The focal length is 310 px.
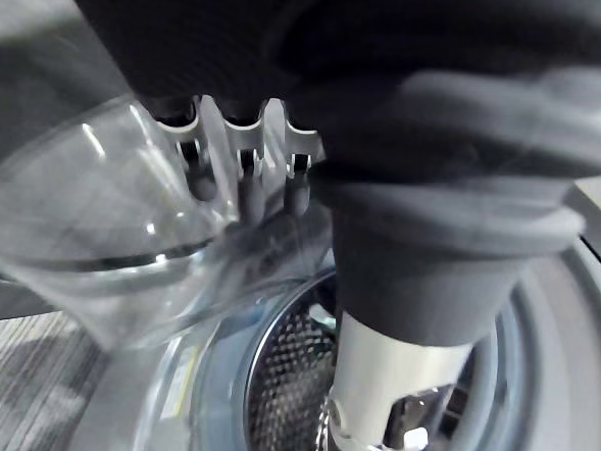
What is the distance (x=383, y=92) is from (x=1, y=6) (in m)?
0.21

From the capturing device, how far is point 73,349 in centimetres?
51.8

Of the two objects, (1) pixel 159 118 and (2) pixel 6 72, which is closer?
(1) pixel 159 118

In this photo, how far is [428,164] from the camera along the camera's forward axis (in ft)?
0.16

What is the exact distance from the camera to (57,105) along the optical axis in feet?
0.63

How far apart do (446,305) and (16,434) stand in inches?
24.32

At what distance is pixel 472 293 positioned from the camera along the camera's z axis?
0.06 m

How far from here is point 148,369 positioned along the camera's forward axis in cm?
45.9

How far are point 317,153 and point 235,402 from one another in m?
0.36

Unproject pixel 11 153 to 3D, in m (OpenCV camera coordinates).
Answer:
(-0.173, -0.043, 0.192)

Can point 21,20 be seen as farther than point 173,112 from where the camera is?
Yes

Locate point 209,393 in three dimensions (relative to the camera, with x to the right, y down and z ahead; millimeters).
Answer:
(-115, 213, 385)

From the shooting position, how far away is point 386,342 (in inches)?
2.72

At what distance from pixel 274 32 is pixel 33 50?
7.30 inches

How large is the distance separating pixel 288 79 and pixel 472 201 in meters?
0.04

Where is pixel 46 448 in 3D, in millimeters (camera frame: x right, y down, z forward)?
(-365, 320, 433)

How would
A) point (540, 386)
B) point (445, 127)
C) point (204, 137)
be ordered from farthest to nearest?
1. point (540, 386)
2. point (204, 137)
3. point (445, 127)

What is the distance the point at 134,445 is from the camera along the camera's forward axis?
37.4cm

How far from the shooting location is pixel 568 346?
0.19m

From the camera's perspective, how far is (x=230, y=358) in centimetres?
41.6

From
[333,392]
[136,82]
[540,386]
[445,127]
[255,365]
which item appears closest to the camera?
[445,127]

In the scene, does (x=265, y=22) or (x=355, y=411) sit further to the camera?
(x=355, y=411)

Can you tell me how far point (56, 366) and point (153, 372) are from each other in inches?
7.02
